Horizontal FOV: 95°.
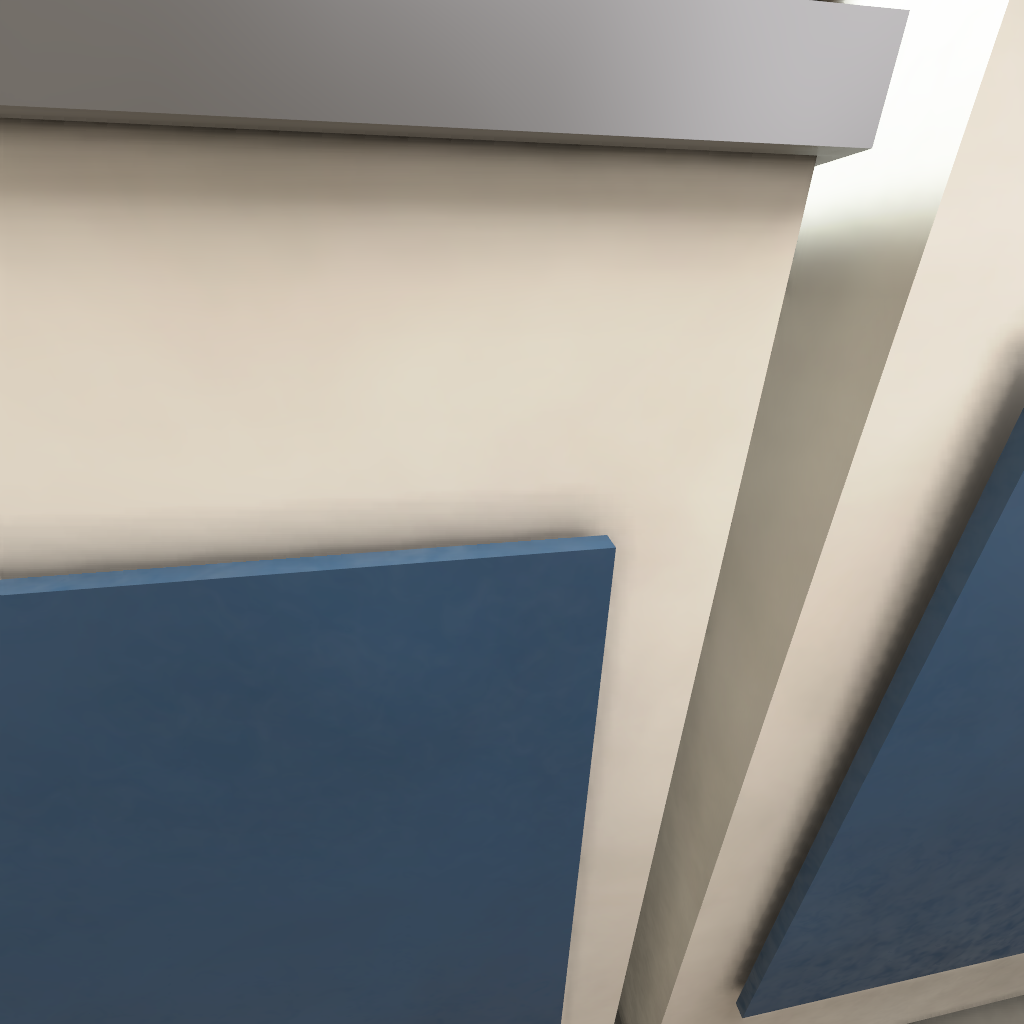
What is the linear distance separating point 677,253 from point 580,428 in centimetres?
12.8

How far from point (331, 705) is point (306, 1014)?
0.533 metres

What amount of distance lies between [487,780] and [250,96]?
515mm

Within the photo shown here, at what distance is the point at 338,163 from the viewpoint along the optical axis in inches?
10.12

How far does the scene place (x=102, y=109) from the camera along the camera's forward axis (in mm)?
219

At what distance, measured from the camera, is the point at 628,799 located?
558 mm

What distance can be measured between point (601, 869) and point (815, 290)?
2.364 ft

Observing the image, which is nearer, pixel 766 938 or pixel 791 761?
pixel 791 761

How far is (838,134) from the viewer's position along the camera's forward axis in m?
0.270

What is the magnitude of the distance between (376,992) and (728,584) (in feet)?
2.229

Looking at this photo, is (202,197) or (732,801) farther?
(732,801)

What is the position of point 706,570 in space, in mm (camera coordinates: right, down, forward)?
(177, 53, 423)

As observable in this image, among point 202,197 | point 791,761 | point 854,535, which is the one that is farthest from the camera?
point 791,761

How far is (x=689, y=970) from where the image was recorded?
0.803 m

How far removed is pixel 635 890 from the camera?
65.5 centimetres

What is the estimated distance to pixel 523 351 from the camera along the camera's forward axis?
1.034ft

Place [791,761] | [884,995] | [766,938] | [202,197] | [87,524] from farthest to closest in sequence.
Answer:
[884,995] → [766,938] → [791,761] → [87,524] → [202,197]

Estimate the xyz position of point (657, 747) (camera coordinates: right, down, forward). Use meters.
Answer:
(0.164, 0.265, 0.523)

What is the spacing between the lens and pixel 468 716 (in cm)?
40.1

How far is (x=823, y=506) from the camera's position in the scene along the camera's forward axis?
0.429 m

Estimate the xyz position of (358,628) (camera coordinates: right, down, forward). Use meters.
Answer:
(-0.114, 0.086, 0.344)

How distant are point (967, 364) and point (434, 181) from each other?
42.8 cm

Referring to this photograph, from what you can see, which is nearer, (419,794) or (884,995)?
(419,794)
